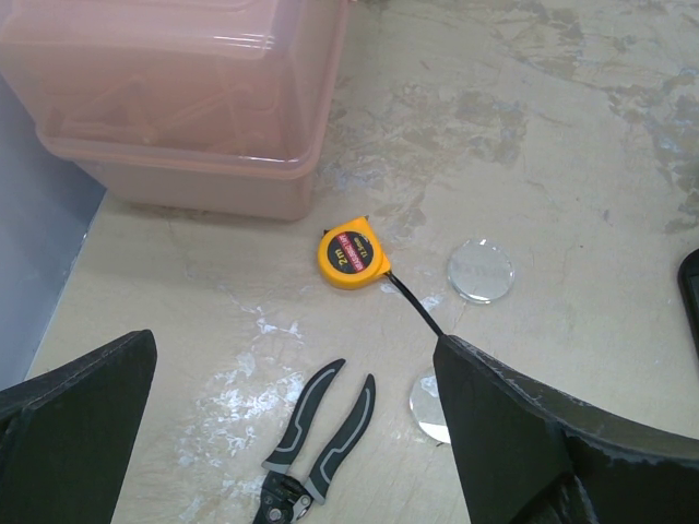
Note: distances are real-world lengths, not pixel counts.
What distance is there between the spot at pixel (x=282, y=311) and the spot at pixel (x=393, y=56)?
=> They're about 31.0 centimetres apart.
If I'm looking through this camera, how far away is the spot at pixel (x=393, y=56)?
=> Looks like 52.2 centimetres.
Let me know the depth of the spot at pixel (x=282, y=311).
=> It's 41.6 centimetres away.
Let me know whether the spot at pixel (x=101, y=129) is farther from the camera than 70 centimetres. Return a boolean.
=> False
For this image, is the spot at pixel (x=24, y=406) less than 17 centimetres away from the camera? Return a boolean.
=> True
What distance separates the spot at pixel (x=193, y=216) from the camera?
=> Approximately 44.7 centimetres.
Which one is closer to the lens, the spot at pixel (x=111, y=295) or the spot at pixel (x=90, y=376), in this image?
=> That's the spot at pixel (x=90, y=376).
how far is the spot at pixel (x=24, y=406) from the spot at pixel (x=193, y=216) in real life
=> It's about 38.4 centimetres.
